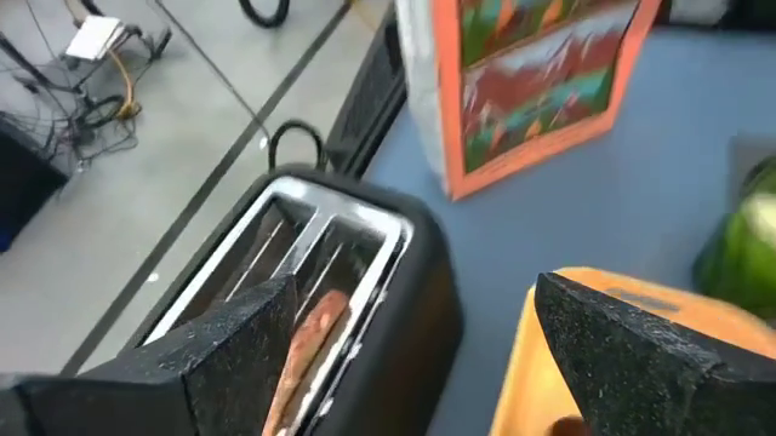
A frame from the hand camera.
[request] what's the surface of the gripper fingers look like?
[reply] dark with pale speckles
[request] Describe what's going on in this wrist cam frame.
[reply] A toaster with a dark body and silver top sits on a blue-grey table, with something brown in one of its slots. Around it are an orange-edged package with pictures on it, an orange container and something green at the right edge. Dark gripper fingers reach in from the bottom, and cables lie on the pale floor at the upper left.
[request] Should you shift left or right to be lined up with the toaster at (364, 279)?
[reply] left
